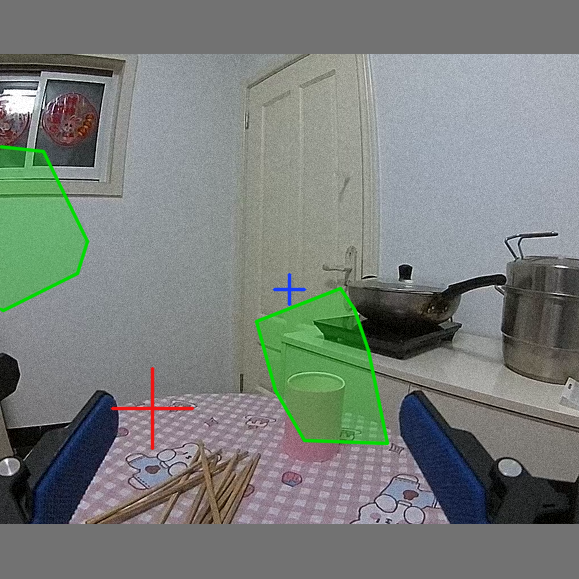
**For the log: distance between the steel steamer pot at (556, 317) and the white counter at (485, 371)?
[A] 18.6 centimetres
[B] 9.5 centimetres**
A

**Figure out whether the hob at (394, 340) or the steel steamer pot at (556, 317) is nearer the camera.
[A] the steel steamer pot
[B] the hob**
A

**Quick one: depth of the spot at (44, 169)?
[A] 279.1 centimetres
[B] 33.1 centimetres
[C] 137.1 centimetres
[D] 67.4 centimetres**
C

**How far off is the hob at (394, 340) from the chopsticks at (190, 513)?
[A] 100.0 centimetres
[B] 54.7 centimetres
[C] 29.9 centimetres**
B

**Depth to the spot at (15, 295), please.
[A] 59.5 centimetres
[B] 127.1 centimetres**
B

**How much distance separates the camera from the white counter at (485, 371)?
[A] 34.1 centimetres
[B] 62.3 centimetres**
B

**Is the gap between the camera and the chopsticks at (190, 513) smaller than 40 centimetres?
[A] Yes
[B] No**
A

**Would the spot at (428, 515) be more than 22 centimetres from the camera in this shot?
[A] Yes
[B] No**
A

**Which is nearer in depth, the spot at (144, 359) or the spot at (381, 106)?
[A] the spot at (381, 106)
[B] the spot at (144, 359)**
A

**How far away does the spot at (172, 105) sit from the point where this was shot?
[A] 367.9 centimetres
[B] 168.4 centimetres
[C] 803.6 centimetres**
B

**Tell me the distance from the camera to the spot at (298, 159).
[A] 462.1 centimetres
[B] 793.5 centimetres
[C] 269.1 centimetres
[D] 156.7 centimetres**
D

